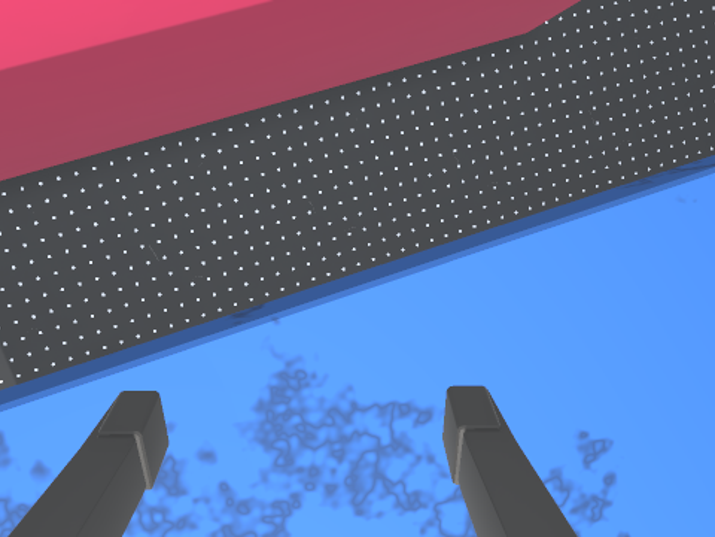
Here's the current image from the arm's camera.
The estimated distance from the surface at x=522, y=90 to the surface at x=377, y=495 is 36.8 in.
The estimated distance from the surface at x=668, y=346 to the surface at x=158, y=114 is 26.3 in.
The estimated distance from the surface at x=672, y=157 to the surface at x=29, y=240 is 45.9 in.
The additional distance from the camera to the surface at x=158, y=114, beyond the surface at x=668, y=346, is 19.2 in.
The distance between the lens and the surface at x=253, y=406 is 8.0 in.
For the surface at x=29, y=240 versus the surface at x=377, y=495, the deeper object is the surface at x=29, y=240.
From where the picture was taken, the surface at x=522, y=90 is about 39.6 in away.
